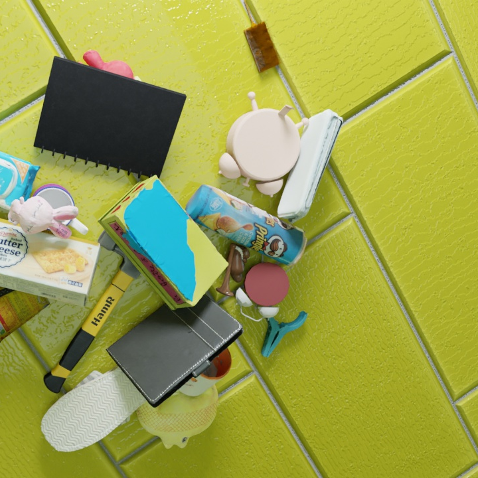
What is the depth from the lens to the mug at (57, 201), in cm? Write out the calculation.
Edge pixels: (42, 185), (88, 230)
True size across the view ≈ 11.3 cm
Size in pixels = √((88 − 42)² + (230 − 185)²) = 64 px
Focal length ≈ 610 px
Distance = focal length × true size / size in pixels = 610 × 11.3 / 64 = 107.7 cm
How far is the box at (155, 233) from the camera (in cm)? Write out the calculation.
Edge pixels: (123, 195), (205, 293)
True size across the view ≈ 23.0 cm
Size in pixels = √((205 − 123)² + (293 − 195)²) = 128 px
Distance = focal length × true size / size in pixels = 610 × 23.0 / 128 = 109.6 cm
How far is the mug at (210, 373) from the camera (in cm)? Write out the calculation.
Edge pixels: (184, 394), (230, 354)
True size across the view ≈ 11.5 cm
Size in pixels = √((230 − 184)² + (394 − 354)²) = 61 px
Distance = focal length × true size / size in pixels = 610 × 11.5 / 61 = 115.0 cm
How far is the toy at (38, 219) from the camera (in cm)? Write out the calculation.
Edge pixels: (7, 215), (71, 232)
True size across the view ≈ 10.8 cm
Size in pixels = √((71 − 7)² + (232 − 215)²) = 66 px
Distance = focal length × true size / size in pixels = 610 × 10.8 / 66 = 99.8 cm
